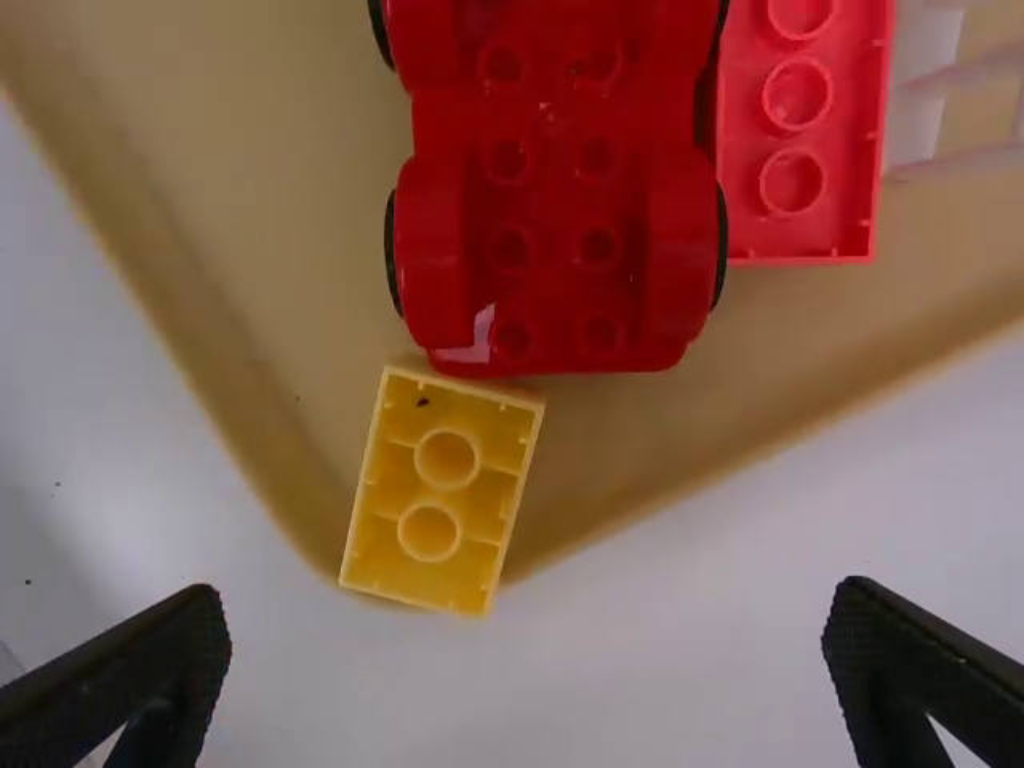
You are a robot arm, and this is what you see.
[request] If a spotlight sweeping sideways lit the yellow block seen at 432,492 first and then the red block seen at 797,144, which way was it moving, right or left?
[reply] right
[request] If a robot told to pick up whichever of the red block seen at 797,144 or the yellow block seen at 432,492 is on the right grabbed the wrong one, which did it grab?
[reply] the yellow block
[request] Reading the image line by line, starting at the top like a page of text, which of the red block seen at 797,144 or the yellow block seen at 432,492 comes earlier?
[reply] the red block
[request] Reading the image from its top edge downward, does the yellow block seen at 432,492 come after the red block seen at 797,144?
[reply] yes
